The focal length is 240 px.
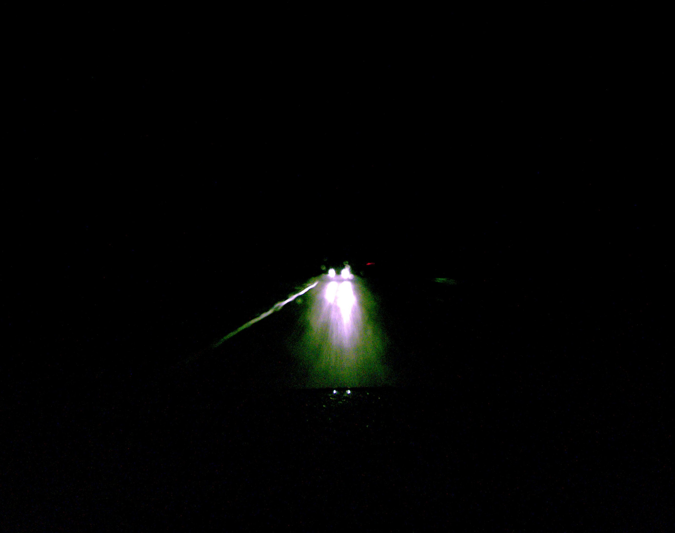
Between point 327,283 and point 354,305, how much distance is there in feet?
42.2

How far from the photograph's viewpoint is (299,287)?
1722cm

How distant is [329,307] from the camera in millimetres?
10002

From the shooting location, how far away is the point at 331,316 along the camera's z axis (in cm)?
801

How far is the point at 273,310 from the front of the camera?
9.01 m

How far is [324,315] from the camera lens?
8.37 meters

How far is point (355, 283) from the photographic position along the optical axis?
72.7 ft

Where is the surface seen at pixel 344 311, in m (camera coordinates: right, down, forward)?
(0.23, 1.59, 8.87)

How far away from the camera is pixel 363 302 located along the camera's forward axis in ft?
36.0

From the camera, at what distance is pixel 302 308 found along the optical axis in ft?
32.3

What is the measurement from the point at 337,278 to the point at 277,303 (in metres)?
20.2

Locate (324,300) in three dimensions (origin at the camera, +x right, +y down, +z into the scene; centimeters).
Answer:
(-73, 156, 1184)

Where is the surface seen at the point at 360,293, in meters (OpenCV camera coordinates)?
(1.31, 1.48, 14.24)

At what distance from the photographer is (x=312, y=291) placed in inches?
630
